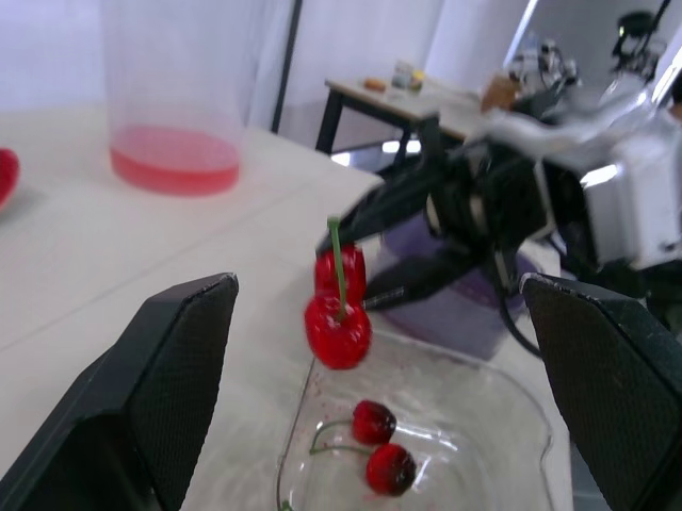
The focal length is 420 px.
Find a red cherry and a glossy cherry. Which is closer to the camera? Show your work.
Red cherry: at (391, 467), depth ≈ 25.8 cm
Glossy cherry: at (337, 340), depth ≈ 15.6 cm
Depths: 15.6 < 25.8
Closer: glossy cherry
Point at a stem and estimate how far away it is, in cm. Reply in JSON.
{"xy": [333, 223], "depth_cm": 16.6}
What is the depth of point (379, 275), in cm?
20.1
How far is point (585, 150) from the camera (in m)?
0.159
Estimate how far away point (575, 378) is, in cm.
7.9
